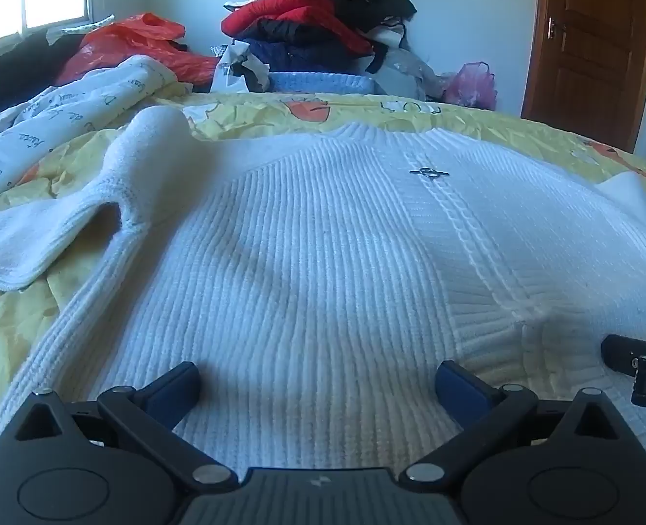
**Question:** Report the depth value at the orange plastic bag near column 130, row 44.
**Answer:** 67.6 centimeters

**Question:** Compute the depth of the spot at column 313, row 12 in camera coordinates.
**Answer:** 131.6 centimeters

**Question:** The spot at column 515, row 126 is how far from the camera?
**Answer:** 54.4 centimeters

**Question:** Of the spot at column 572, row 456 and the spot at column 303, row 64, which sits deeper in the scene?
**Answer:** The spot at column 303, row 64

**Question:** Not the pixel distance, the real one: how far is the orange plastic bag near column 130, row 44 from the spot at column 91, row 72?
**Answer:** 19.2 centimeters

**Question:** Say which is more distant from the camera: the spot at column 562, row 374 or the spot at column 619, row 190.
**Answer:** The spot at column 619, row 190

**Question:** Report the depth value at the spot at column 91, row 72.
**Answer:** 55.2 centimeters

**Question:** Distance of the spot at column 303, row 64 relative to the spot at column 515, row 126?
**Answer:** 112.1 centimeters

